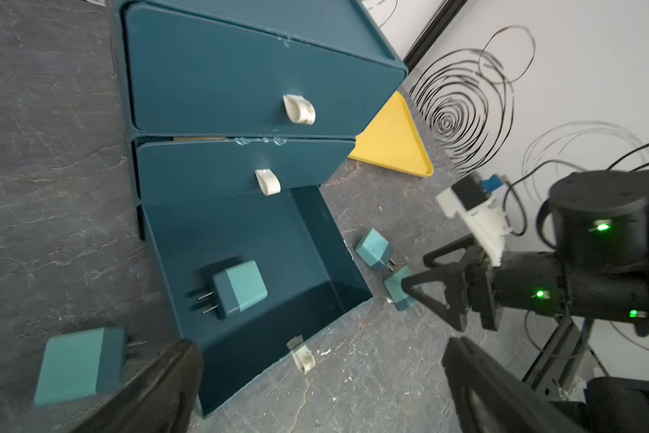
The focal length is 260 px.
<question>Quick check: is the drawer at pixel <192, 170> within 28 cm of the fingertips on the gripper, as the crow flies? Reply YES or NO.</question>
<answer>YES.</answer>
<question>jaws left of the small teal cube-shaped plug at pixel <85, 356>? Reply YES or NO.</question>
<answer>NO.</answer>
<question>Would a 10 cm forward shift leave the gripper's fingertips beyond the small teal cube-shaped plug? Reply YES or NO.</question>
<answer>YES.</answer>
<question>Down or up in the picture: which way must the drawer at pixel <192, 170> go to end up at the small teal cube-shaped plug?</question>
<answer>down</answer>
